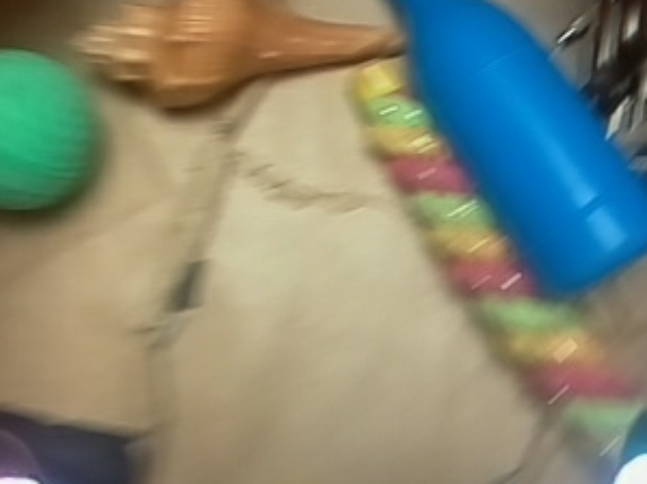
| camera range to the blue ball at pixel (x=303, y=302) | Not visible. |
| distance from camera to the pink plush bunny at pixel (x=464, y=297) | No pink plush bunny visible. |
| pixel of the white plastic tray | Not in this picture. |
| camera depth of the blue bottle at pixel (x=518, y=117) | 17.8 cm. |
